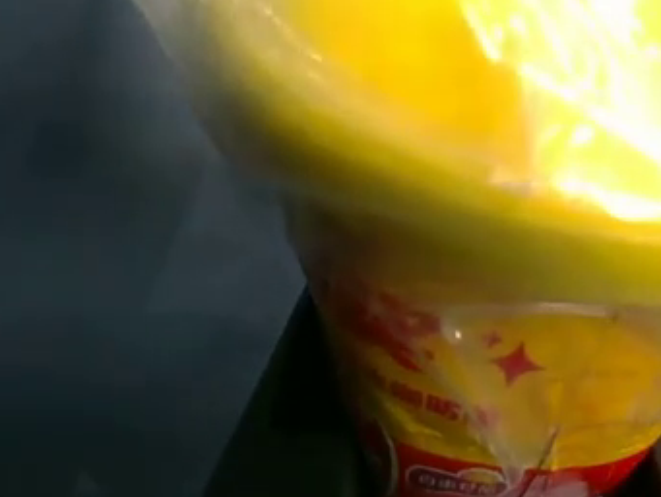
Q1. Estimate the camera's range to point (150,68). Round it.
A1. Approximately 34 cm.

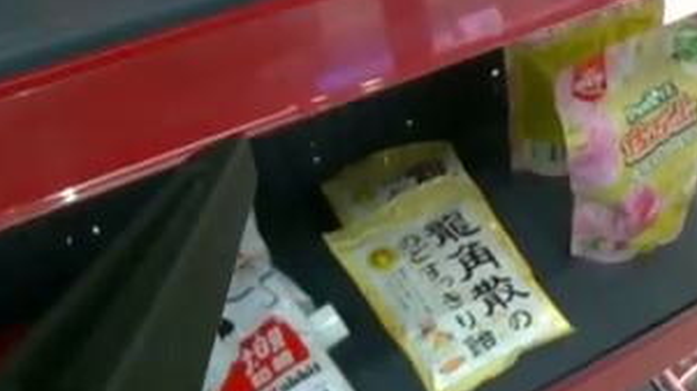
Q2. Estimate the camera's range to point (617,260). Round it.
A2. Approximately 64 cm.

